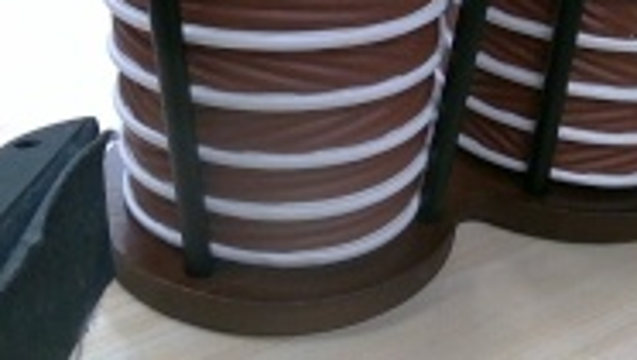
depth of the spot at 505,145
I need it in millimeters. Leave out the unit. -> 224
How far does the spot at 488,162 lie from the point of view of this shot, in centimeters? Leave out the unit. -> 23.3
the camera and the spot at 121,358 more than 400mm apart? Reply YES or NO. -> NO
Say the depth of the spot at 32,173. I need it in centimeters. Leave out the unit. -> 8.3
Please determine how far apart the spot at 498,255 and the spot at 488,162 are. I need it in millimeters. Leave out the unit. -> 32
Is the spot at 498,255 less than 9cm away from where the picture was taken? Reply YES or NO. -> NO
